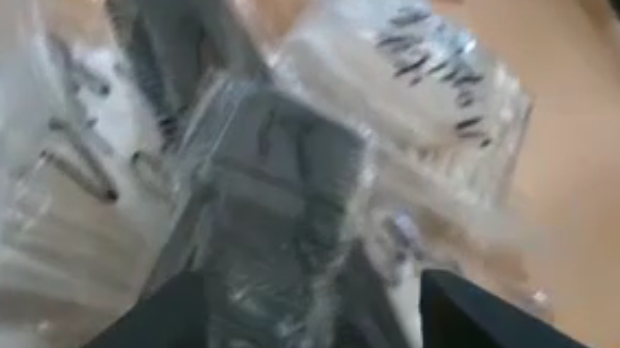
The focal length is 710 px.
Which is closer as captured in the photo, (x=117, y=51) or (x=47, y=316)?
(x=47, y=316)

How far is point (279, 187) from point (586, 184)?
16.0 cm

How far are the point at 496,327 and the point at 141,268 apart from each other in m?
0.074

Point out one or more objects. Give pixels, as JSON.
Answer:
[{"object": "clear wrapper", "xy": [261, 198]}]

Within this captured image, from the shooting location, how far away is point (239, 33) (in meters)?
0.172

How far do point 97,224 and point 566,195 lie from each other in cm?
17.5

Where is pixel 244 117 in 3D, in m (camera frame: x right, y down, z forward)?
(-0.014, -0.012, 0.144)

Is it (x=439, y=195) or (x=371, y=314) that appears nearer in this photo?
(x=371, y=314)

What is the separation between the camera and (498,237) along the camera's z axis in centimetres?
19.5

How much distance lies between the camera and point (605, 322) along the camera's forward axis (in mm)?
226

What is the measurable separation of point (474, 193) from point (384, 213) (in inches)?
1.22

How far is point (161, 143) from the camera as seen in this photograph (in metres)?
0.145

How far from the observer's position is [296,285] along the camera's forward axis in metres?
0.132

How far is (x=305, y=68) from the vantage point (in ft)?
0.624

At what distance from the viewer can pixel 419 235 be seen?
0.592ft

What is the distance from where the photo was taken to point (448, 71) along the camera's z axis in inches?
7.94

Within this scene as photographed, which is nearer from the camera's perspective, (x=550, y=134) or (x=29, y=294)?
(x=29, y=294)

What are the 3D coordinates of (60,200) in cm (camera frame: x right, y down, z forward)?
(-4.8, 0.5, 13.2)
